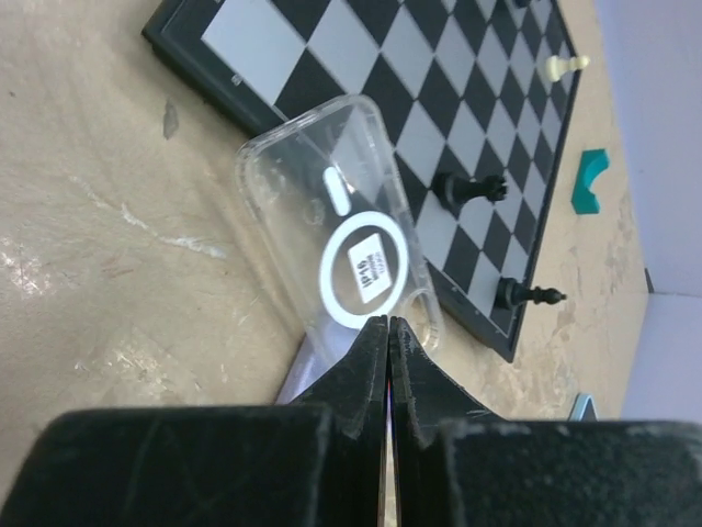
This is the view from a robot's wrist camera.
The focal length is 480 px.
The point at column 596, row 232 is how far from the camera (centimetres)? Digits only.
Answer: 57.5
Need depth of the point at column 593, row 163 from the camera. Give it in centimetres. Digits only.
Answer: 51.9
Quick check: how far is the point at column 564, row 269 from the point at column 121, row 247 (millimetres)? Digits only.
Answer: 445
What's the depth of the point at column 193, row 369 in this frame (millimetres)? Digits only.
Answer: 198
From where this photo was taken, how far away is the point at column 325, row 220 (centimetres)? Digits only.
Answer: 20.6
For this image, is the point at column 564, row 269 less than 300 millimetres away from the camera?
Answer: no
